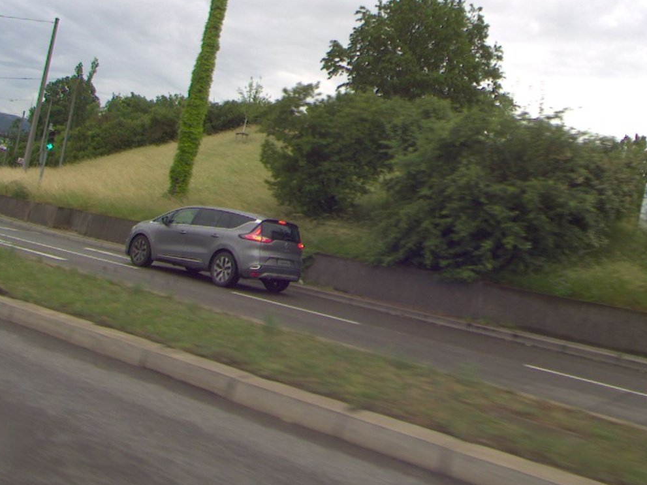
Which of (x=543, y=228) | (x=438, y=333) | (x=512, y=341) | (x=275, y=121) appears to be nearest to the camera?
(x=438, y=333)

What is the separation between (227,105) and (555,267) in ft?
153

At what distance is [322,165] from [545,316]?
8064 millimetres

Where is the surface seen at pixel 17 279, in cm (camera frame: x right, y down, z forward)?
(-385, 44, 841)

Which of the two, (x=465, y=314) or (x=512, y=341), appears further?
(x=465, y=314)

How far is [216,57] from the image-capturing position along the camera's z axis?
23.8 m

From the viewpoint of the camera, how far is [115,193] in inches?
990

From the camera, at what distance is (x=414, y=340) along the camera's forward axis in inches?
400

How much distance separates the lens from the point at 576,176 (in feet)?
48.3

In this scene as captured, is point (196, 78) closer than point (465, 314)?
No

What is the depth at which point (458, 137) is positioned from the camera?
14454 millimetres

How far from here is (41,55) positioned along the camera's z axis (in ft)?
141

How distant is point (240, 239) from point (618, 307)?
781 cm

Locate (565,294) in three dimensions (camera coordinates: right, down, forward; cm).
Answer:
(507, 103, 1319)

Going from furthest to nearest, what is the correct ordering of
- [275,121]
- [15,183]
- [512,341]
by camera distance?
[15,183] → [275,121] → [512,341]

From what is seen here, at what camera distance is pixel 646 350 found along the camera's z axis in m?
11.9

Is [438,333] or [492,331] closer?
[438,333]

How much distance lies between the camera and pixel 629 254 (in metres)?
15.4

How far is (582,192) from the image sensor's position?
49.3 ft

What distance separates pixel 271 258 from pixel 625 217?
10237 mm

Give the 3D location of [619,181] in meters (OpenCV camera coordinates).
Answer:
(7.51, -1.47, 15.83)

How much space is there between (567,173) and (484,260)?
8.05ft

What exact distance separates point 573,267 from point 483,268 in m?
2.69
